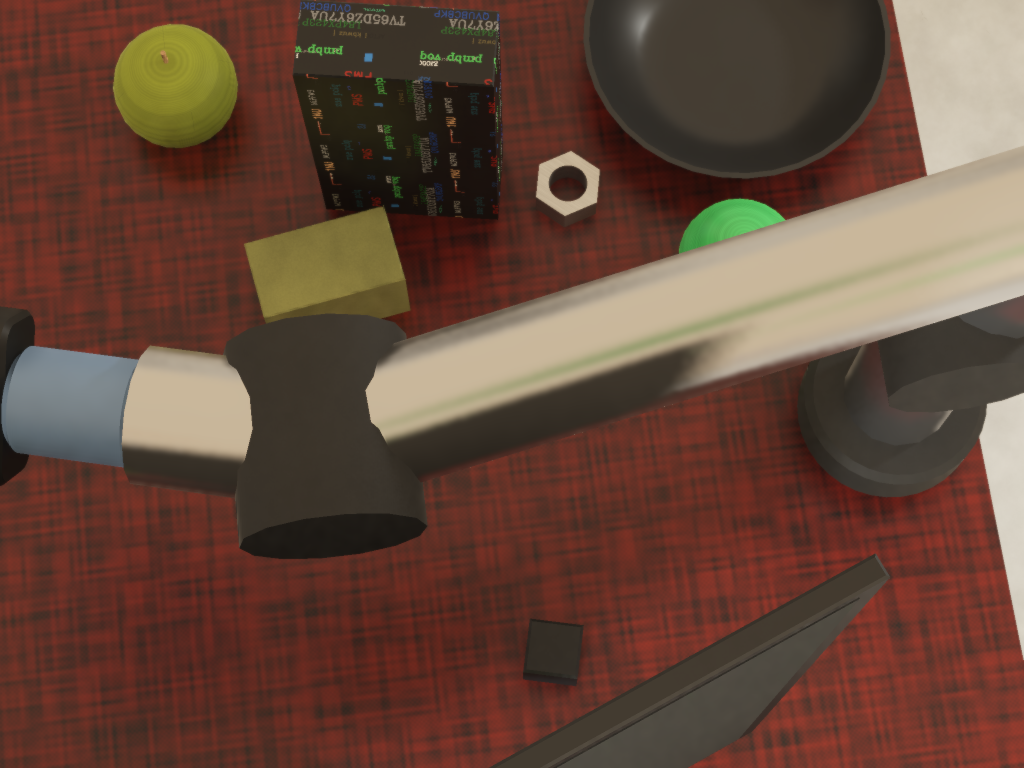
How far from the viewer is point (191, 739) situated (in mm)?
1001

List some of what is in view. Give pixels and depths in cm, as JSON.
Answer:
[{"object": "nut", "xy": [567, 170], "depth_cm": 107.6}, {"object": "bowl", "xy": [738, 77], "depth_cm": 109.7}]

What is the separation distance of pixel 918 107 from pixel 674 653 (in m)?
1.130

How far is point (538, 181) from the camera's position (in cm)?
106.7

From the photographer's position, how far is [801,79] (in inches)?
43.18

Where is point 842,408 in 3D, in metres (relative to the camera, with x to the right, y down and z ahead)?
(0.165, 0.012, 1.011)

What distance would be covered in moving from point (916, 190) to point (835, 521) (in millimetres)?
324

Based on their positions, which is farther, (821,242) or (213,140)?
(213,140)

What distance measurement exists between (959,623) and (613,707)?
48.9cm

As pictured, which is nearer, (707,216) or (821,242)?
(821,242)

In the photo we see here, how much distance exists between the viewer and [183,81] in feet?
3.411

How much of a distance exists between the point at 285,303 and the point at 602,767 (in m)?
0.417

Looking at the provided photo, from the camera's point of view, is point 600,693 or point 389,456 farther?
point 600,693

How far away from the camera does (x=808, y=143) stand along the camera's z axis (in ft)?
3.505

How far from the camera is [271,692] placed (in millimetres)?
1007

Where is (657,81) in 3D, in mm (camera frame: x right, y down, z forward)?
(79, -164, 1097)

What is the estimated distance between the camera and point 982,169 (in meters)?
0.739

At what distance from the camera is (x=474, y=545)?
1.028 metres
